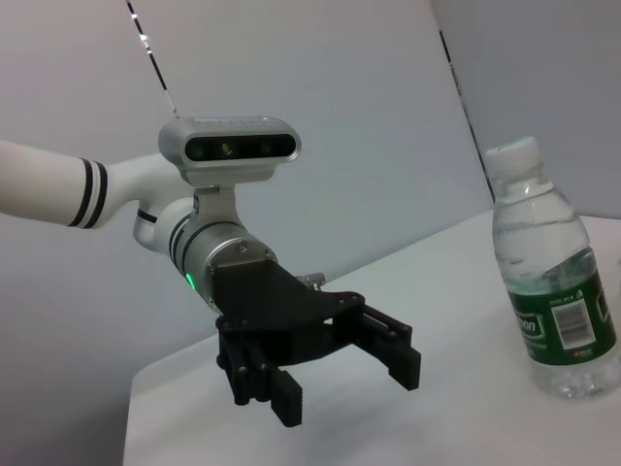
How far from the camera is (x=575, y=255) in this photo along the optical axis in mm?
371

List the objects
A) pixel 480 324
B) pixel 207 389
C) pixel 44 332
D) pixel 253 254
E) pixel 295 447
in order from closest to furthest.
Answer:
pixel 253 254 < pixel 295 447 < pixel 480 324 < pixel 207 389 < pixel 44 332

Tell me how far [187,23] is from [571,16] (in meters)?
0.462

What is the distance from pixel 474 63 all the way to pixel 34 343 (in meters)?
0.703

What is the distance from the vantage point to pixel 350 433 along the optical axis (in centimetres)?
47.0

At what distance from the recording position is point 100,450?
2.674 feet

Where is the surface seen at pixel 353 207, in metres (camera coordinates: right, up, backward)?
(0.054, 0.040, -0.868)

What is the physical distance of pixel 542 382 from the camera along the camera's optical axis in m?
0.420

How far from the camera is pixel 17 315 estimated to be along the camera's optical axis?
2.504ft

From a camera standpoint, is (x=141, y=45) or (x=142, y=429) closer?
(x=142, y=429)

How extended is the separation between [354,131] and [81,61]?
373 mm

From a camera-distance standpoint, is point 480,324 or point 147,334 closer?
point 480,324

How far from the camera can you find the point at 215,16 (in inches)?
30.63

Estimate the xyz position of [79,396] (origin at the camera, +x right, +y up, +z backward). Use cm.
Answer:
(-32.0, -21.8, -79.8)

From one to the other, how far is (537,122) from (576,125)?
2.78 inches

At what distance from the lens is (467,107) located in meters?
0.888

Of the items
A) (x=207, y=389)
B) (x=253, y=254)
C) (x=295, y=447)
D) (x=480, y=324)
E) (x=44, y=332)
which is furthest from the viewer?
(x=44, y=332)

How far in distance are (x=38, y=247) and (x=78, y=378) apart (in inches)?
7.22

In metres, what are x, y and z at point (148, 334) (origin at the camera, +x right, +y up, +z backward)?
(-0.231, -0.138, -0.812)

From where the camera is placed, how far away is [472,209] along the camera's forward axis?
0.920 metres

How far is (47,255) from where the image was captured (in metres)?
0.764

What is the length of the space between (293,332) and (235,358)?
32 millimetres

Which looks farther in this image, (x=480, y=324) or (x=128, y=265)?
(x=128, y=265)
